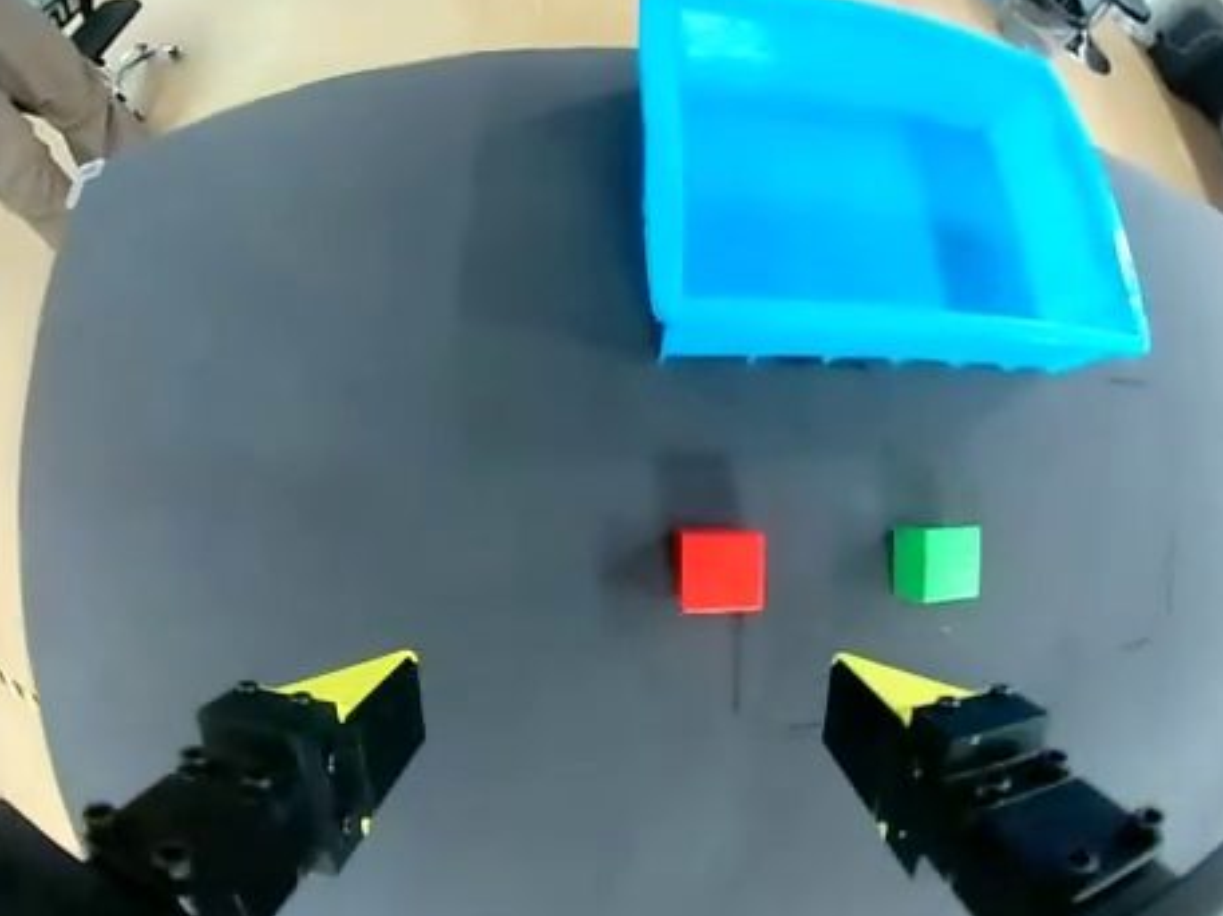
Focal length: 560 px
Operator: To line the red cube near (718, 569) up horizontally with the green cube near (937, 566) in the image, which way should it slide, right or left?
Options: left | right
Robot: right
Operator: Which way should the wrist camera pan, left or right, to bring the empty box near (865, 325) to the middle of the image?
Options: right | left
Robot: right
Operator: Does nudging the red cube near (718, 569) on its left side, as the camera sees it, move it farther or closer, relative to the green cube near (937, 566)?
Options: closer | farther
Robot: closer
